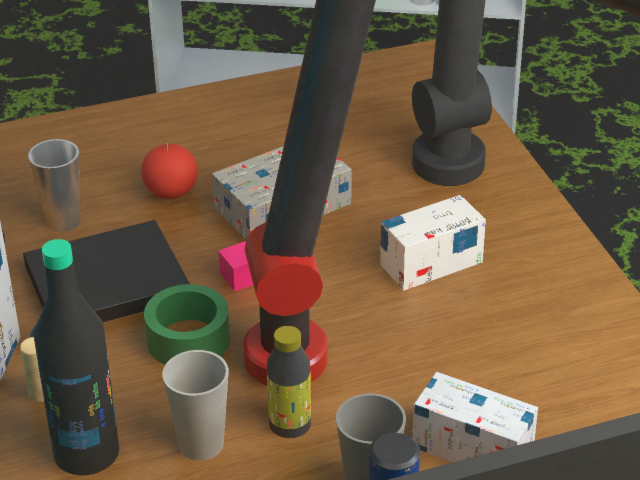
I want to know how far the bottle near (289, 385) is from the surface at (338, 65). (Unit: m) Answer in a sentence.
From the bottle near (289, 385) to the surface at (338, 65) it is 0.38 m.
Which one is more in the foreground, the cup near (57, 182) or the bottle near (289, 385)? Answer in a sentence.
Checking the cup near (57, 182) against the bottle near (289, 385), the one with less depth is the bottle.
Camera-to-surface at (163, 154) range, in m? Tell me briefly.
The surface at (163, 154) sits 2.13 m from the camera.
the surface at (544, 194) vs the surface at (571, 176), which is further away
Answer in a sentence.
Comparing the surface at (571, 176) and the surface at (544, 194), the more distant object is the surface at (571, 176).
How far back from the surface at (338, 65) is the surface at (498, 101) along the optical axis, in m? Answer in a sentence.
The extra depth of the surface at (498, 101) over the surface at (338, 65) is 1.66 m.
